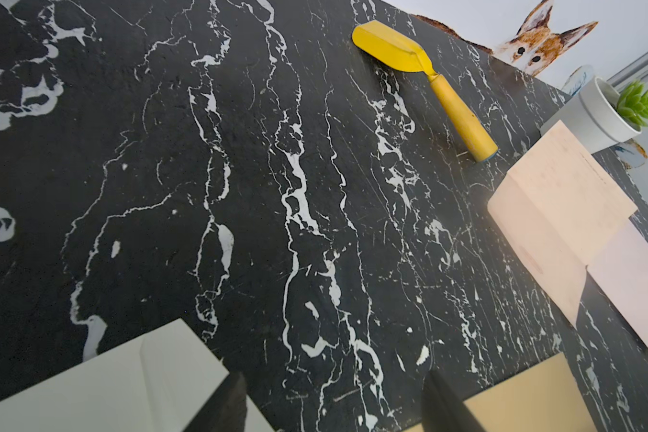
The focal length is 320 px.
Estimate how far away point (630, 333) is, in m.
0.362
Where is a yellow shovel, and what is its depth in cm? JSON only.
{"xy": [395, 49], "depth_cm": 33.8}
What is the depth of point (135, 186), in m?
0.177
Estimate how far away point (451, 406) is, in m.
0.077
